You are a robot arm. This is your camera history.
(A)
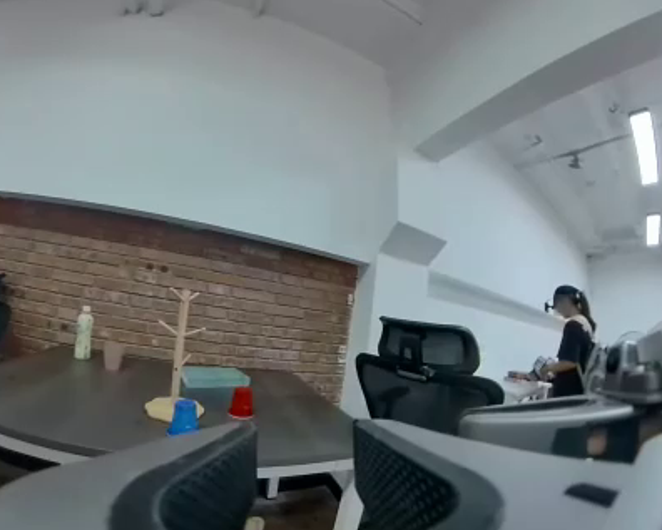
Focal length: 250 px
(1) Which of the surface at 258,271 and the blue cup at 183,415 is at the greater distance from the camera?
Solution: the surface at 258,271
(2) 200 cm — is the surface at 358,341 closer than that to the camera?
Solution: yes
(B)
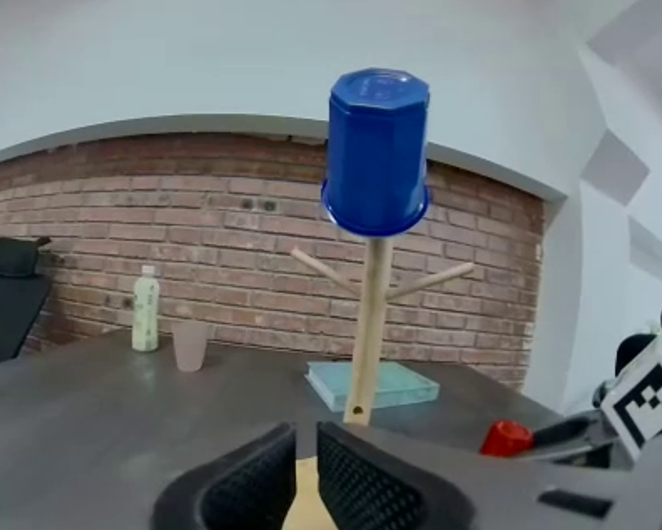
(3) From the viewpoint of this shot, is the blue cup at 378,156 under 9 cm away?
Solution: no
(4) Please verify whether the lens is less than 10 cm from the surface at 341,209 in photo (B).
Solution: no
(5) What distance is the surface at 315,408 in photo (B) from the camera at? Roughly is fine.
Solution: approx. 40 cm
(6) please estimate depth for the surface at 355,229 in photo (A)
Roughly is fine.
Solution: approx. 142 cm
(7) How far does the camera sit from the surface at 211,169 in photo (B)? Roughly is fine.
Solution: approx. 75 cm
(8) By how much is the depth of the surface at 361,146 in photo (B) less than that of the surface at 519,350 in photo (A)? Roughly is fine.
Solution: 228 cm
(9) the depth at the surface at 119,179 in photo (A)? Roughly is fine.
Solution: approx. 90 cm
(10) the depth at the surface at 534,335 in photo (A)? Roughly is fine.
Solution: approx. 263 cm
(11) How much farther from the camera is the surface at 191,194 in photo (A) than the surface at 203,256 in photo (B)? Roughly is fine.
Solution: 32 cm
